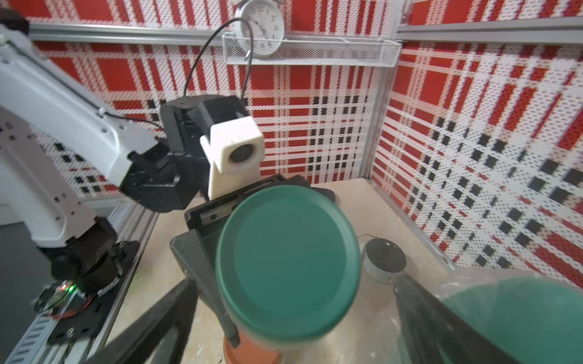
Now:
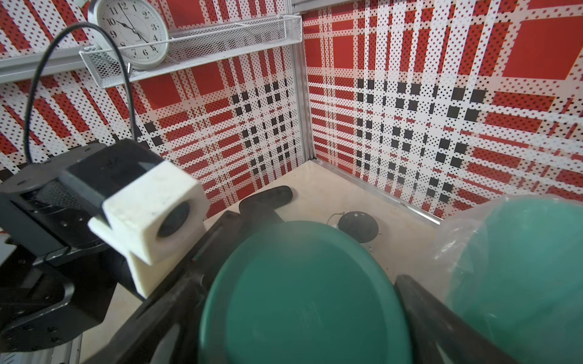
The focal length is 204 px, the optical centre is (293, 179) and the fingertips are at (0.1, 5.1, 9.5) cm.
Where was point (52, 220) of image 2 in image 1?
[187, 131]
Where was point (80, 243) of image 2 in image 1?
[192, 152]
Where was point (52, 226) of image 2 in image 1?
[185, 135]
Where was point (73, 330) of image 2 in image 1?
[168, 205]
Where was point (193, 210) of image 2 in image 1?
[254, 153]
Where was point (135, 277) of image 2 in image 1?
[210, 180]
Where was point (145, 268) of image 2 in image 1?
[217, 175]
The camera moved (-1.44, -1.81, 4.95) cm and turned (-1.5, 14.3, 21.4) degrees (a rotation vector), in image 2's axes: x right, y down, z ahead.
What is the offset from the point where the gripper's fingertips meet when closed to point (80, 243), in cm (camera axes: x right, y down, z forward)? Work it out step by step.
In image 1: (192, 152)
Lens distortion: small, but non-square pixels can throw off triangulation
Depth by eye ≈ 14.5 cm
Right of the camera ≈ -15.2 cm
Down from the camera ≈ 4.3 cm
From the fingertips = (right, down, depth) − fingertips = (-15.2, 4.3, 14.5) − (0.1, 5.1, 9.5) = (-15.3, -0.8, 5.0) cm
If I closed now, would that point be between the fingertips? no
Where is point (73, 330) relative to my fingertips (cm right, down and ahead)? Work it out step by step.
In image 1: (168, 205)
Lens distortion: small, but non-square pixels can throw off triangulation
Depth by eye ≈ 16.3 cm
Right of the camera ≈ -17.6 cm
Down from the camera ≈ 11.3 cm
From the fingertips = (right, down, depth) − fingertips = (-17.6, 11.3, 16.3) − (0.1, 5.1, 9.5) = (-17.7, 6.2, 6.8) cm
If I closed now, would that point be between the fingertips? no
